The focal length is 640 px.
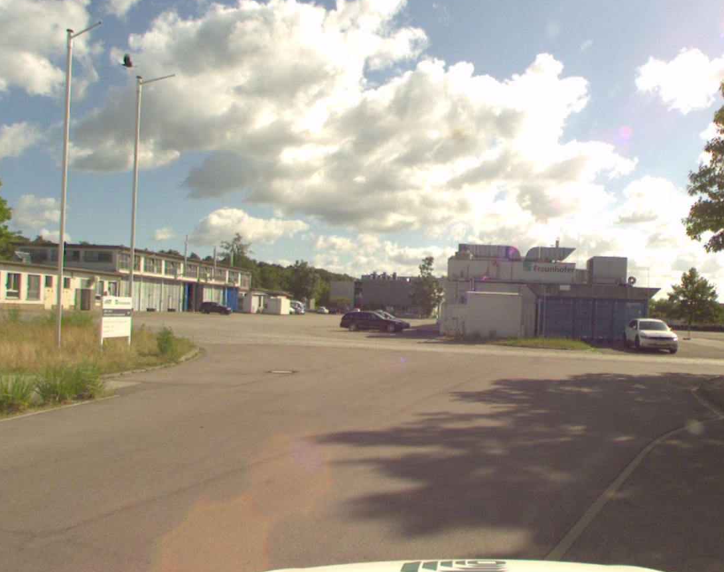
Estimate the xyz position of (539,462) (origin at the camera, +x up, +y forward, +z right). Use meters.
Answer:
(-1.80, 6.37, 1.86)

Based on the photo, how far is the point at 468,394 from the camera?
1102 cm

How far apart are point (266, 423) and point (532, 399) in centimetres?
468

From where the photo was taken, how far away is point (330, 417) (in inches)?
342

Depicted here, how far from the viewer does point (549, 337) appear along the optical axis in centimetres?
3564

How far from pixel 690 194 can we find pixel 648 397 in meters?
9.36

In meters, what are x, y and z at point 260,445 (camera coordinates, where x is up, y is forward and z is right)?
(-1.66, 6.86, -1.01)

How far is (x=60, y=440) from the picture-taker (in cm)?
698

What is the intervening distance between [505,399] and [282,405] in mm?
3675

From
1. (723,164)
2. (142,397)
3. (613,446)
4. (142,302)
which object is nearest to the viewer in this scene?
(613,446)

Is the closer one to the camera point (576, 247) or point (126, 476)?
point (126, 476)

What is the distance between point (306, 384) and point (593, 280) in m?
33.2

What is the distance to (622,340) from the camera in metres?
34.8

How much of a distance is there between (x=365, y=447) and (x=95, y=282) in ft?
233

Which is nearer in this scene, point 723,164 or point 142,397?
point 142,397

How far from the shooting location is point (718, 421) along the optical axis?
28.5 feet

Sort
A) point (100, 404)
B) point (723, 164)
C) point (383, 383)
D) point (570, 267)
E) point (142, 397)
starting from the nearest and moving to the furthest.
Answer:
point (100, 404) < point (142, 397) < point (383, 383) < point (723, 164) < point (570, 267)

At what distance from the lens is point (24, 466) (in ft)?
19.6

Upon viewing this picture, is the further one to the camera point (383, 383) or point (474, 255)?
point (474, 255)

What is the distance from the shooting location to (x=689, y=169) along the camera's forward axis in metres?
17.9

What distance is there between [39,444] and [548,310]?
105ft

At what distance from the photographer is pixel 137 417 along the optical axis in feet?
28.0

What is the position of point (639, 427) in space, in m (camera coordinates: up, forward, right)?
(-1.89, 8.28, 3.81)
